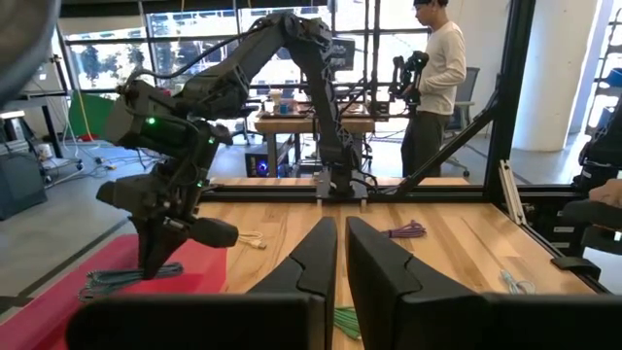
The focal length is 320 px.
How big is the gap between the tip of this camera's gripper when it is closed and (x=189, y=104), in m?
0.348

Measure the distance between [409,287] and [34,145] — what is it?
4.700 metres

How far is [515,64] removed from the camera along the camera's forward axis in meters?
0.643

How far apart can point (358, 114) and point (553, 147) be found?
3.107 metres

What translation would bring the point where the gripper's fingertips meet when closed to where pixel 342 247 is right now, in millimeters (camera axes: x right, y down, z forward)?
(45, 109, 477)

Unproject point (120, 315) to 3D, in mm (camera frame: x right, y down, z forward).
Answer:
(-22, 16, 35)

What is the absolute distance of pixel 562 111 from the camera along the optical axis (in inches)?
143.55

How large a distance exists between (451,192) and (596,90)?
14.235 feet

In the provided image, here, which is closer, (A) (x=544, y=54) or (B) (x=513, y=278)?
(B) (x=513, y=278)

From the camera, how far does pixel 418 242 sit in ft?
1.947

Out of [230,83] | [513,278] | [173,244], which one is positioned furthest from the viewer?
[513,278]

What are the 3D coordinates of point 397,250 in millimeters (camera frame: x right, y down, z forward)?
(21, 18, 79)

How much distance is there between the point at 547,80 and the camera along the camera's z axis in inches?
141.44

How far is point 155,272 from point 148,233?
0.058m

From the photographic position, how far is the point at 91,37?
4448 mm

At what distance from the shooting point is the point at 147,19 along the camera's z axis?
4354mm

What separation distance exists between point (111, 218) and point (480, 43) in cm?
432.0

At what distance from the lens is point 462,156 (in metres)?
3.678

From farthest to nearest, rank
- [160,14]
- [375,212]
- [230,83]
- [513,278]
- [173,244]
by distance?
[160,14], [375,212], [513,278], [230,83], [173,244]

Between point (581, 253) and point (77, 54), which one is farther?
point (77, 54)

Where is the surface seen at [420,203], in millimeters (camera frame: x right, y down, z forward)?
(258, 61, 758)

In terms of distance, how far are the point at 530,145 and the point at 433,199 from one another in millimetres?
3905

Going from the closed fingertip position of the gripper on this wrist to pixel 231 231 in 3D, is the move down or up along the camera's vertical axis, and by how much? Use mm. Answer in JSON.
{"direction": "down", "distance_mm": 51}

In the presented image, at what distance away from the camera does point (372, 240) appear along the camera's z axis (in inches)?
3.33

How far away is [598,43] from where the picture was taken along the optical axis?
11.809ft

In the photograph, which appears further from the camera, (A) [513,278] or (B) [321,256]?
(A) [513,278]

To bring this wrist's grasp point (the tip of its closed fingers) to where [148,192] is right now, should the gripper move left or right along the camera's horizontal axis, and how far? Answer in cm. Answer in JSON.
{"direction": "left", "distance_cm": 19.5}
